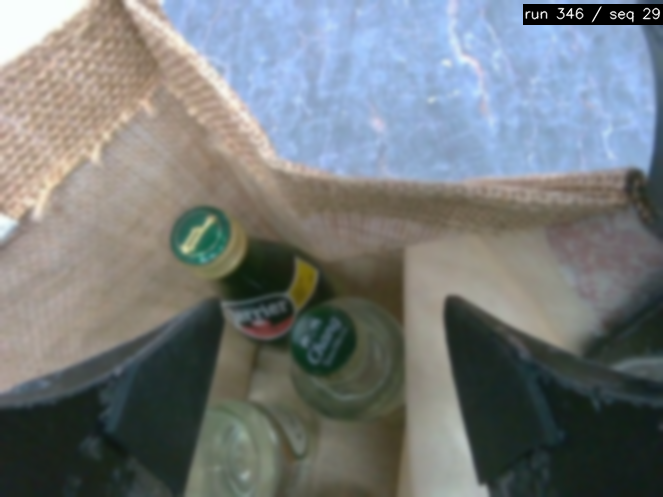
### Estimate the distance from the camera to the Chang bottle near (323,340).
approx. 148 mm

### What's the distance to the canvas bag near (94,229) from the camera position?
approx. 139 mm

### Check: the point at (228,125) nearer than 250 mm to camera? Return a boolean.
true

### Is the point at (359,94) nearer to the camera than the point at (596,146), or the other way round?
the point at (596,146)

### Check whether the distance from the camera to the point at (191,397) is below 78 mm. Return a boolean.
false

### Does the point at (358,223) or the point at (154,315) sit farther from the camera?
the point at (154,315)

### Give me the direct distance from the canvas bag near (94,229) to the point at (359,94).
approx. 323 mm

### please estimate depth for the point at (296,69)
approx. 434 mm

